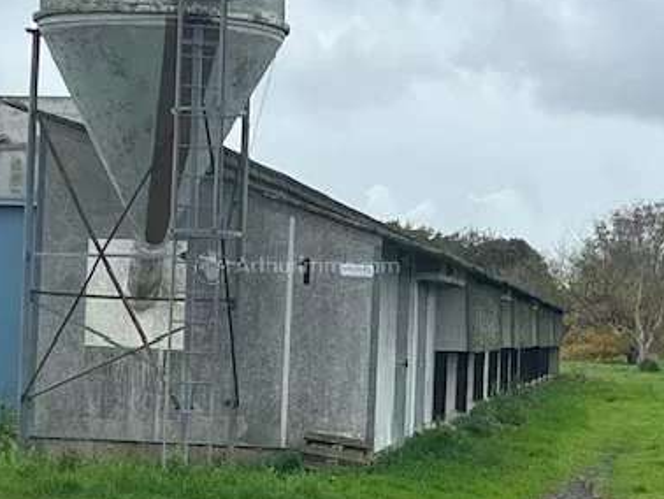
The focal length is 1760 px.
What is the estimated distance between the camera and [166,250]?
1977 centimetres

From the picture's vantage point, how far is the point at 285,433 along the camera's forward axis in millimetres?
19910

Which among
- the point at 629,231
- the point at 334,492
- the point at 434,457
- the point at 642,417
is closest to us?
the point at 334,492

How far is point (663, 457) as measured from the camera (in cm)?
2628

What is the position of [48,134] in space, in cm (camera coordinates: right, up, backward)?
(-331, 134, -2047)

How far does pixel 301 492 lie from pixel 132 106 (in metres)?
4.62

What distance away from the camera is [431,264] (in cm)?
2424

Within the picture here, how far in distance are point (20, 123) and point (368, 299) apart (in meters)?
9.01

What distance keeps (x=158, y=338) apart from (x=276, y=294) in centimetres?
148

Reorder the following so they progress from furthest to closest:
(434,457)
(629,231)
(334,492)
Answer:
(629,231), (434,457), (334,492)

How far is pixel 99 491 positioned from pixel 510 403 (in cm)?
1836

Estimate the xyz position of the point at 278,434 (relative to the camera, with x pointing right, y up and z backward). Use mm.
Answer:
(-607, -2101, -19908)

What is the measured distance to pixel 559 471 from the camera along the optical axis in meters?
24.0

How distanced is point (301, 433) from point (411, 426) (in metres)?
5.31

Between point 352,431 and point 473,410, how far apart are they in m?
12.6

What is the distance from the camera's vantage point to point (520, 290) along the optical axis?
38000 mm

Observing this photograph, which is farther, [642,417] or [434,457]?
[642,417]

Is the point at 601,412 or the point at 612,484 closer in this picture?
the point at 612,484

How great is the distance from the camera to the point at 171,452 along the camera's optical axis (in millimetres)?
19575

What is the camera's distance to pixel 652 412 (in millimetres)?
39175

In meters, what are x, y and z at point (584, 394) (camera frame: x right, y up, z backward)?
(6.62, -3.81, -46.26)

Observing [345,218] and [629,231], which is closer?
[345,218]

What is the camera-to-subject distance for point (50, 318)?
20583 millimetres
